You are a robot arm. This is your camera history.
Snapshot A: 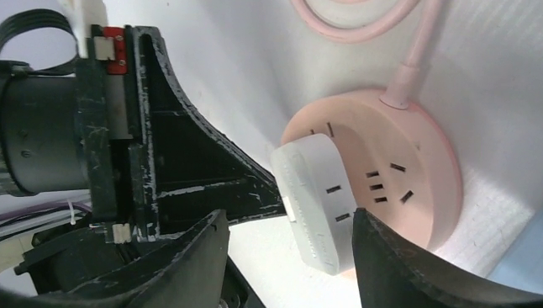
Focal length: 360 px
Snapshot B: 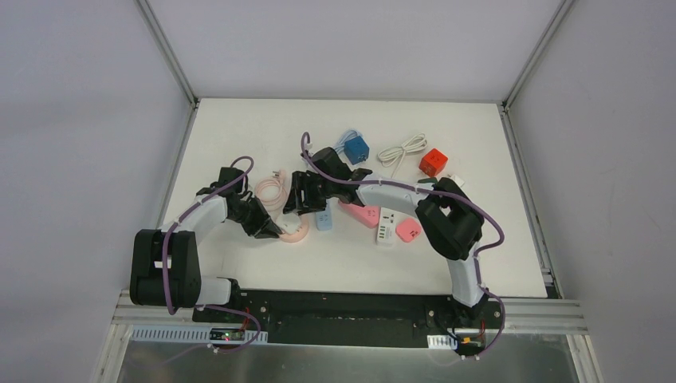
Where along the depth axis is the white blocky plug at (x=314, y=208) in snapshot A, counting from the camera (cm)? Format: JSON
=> {"answer_cm": 16}
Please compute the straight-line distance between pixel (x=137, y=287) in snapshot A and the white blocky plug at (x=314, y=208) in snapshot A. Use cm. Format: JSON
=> {"answer_cm": 10}
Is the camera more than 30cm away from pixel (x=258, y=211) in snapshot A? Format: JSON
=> {"answer": false}
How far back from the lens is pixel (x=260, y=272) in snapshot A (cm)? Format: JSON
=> {"answer_cm": 32}
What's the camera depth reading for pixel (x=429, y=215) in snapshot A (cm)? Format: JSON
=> {"answer_cm": 15}
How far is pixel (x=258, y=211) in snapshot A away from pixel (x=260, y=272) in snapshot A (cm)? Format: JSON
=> {"answer_cm": 13}
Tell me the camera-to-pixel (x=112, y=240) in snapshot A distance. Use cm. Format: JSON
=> {"answer_cm": 17}
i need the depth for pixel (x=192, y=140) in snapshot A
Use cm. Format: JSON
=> {"answer_cm": 18}
